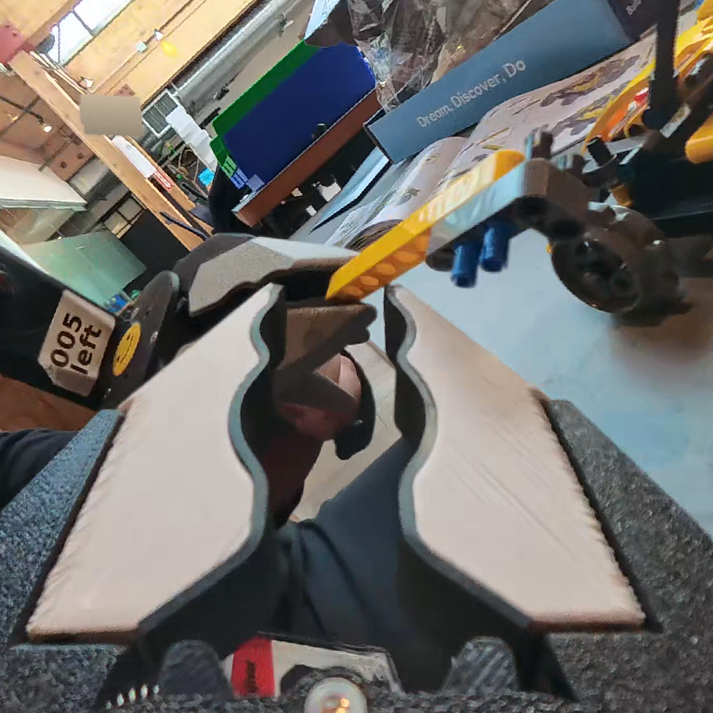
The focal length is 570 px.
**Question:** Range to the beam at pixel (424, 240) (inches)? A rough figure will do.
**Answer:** 5

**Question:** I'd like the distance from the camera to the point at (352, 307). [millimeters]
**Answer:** 155

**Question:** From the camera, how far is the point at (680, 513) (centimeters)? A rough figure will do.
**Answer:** 8

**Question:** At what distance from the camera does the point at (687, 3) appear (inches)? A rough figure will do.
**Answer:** 15

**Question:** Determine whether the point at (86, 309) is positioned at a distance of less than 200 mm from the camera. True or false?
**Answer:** False.

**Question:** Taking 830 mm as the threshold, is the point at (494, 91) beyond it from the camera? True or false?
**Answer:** False.

